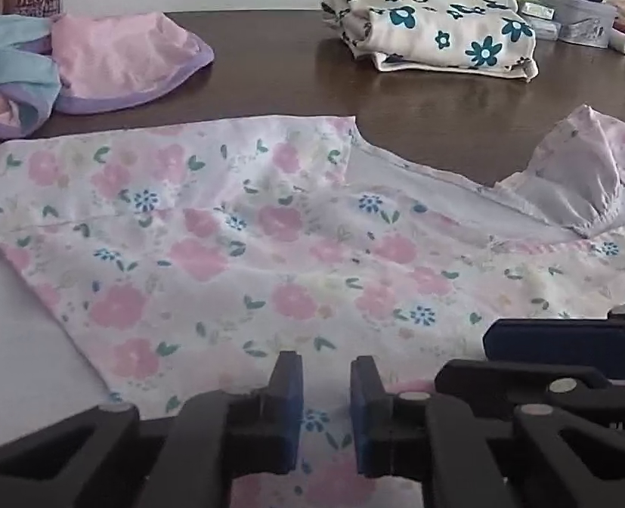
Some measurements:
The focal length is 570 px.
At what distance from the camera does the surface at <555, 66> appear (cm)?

54.5 cm

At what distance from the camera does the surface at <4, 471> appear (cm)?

7.1 cm

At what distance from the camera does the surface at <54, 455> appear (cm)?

8.0 cm

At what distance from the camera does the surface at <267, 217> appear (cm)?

24.1 cm

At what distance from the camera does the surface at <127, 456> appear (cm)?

8.5 cm

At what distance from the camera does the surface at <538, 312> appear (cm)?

21.2 cm

